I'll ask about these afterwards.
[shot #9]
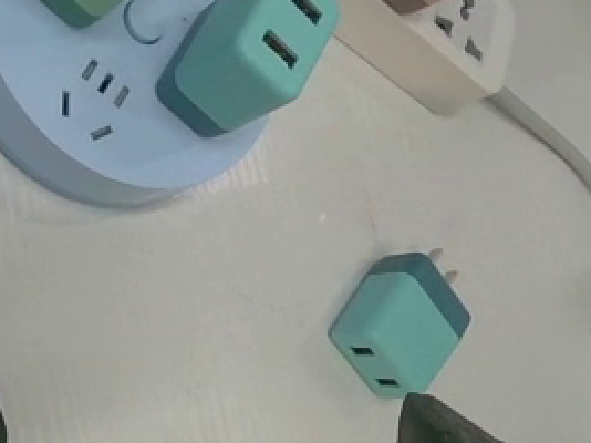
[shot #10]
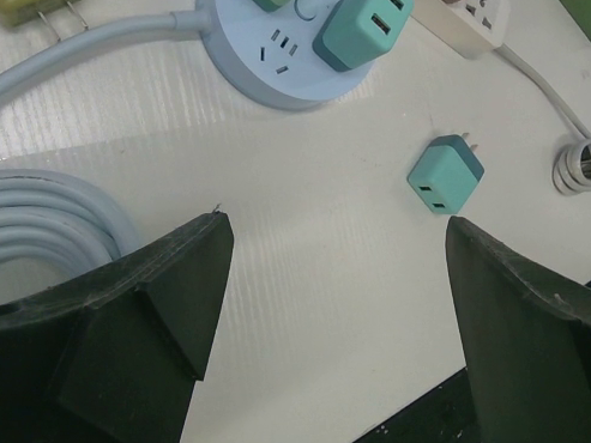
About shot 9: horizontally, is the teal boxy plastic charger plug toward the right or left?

Right

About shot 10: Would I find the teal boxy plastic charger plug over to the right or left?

Right

